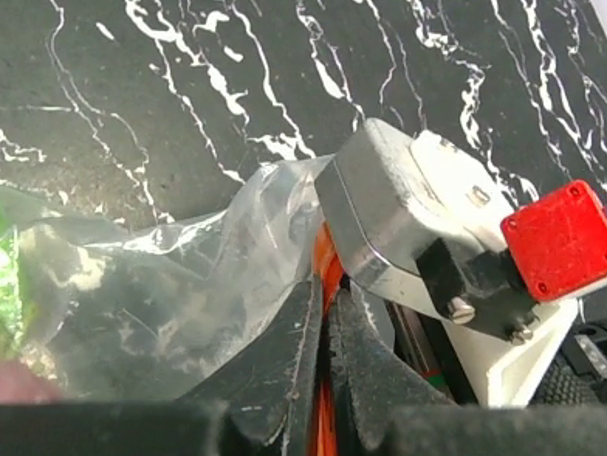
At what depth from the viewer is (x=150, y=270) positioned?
286 mm

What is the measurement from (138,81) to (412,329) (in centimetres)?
19.8

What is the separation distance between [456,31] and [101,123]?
0.909 ft

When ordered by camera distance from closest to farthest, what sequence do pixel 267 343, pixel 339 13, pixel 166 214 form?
pixel 267 343 → pixel 166 214 → pixel 339 13

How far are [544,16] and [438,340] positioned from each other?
0.443 meters

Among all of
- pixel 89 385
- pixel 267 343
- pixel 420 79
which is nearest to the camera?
pixel 267 343

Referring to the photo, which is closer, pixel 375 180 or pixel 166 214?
pixel 375 180

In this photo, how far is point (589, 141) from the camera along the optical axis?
1.711 ft

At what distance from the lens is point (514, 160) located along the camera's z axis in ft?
1.504

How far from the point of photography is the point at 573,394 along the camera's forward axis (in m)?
0.180

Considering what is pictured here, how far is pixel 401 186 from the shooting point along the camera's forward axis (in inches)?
4.84

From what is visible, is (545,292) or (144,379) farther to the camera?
(144,379)

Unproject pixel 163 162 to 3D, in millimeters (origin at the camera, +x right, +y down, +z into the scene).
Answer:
(-69, -33, 303)

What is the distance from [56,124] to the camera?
0.278 metres

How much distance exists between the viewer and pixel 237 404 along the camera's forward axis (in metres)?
0.079

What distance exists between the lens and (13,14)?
27.4cm

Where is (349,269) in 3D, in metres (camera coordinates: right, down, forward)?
(0.010, 0.009, 0.127)

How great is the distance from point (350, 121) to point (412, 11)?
0.359 ft

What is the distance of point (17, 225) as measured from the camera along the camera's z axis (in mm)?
259

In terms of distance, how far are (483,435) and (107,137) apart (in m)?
0.282

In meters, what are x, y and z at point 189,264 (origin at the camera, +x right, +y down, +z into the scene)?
(-0.054, 0.017, 0.291)

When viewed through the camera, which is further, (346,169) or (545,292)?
(346,169)

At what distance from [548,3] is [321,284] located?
484mm
